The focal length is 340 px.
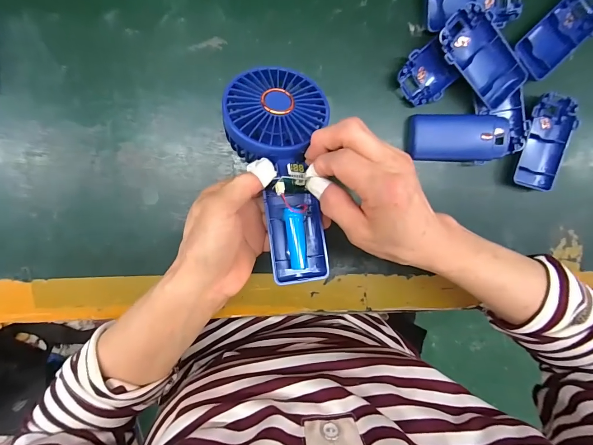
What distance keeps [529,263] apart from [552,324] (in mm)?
46

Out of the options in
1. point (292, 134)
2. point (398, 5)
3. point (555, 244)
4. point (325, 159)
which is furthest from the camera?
point (555, 244)

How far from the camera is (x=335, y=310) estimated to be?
0.353m

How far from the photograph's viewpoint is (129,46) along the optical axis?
297mm

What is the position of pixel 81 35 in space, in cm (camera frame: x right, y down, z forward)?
(-19.3, -16.7, 29.1)

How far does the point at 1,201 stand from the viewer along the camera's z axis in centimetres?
30.2

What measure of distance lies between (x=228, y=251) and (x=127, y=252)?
14.3cm

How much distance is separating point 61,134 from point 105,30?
103mm

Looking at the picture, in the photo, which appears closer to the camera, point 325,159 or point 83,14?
point 325,159

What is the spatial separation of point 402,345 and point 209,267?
0.308m

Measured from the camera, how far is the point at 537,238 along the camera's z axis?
0.376 m

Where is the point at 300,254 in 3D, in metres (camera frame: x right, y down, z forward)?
(0.003, 0.025, 0.264)

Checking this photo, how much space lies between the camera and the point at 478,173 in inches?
14.04

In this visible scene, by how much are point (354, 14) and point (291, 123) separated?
5.73 inches

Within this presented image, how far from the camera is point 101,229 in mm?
313

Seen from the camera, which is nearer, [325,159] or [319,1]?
[325,159]

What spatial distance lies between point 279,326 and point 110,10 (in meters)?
0.353

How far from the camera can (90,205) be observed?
310 mm

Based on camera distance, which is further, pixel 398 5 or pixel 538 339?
pixel 398 5

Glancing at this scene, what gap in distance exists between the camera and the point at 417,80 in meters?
0.335

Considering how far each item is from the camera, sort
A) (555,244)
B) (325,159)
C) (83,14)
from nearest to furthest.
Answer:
(325,159) → (83,14) → (555,244)

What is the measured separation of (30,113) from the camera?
29.6 centimetres

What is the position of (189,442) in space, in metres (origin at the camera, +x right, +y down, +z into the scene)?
(-0.069, 0.141, 0.212)
